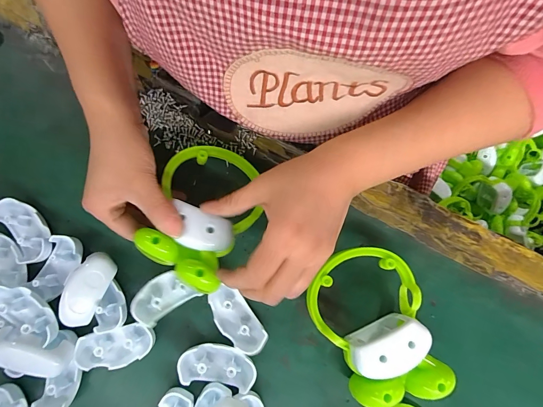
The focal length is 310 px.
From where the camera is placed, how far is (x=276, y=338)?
303 millimetres

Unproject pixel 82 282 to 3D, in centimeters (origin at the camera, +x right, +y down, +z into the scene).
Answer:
(-16.9, 7.1, 26.4)

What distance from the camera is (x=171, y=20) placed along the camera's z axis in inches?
7.59

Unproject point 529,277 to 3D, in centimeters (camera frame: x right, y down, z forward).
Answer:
(25.3, 7.4, 33.6)

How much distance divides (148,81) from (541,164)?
31.09 inches

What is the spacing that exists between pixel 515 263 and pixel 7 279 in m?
0.493

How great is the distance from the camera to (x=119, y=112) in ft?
0.780

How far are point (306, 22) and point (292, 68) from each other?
45 millimetres

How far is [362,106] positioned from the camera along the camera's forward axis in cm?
25.9

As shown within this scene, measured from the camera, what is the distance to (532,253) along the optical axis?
339 millimetres

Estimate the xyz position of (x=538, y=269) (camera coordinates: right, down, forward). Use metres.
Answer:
(0.263, 0.066, 0.338)

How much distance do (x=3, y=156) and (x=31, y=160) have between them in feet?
0.092

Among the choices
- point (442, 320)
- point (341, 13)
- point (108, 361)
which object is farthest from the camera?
point (442, 320)

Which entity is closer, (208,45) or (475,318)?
(208,45)

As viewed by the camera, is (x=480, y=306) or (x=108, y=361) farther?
(x=480, y=306)

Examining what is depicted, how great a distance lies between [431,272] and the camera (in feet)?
1.077

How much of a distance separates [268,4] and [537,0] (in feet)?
0.431

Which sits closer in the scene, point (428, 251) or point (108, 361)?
point (108, 361)

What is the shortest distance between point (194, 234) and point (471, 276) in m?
0.280

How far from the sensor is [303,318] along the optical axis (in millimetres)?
313

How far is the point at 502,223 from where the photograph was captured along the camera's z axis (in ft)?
2.136

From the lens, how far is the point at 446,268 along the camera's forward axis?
333 millimetres

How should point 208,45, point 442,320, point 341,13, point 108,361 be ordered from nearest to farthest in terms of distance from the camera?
point 341,13 → point 208,45 → point 108,361 → point 442,320
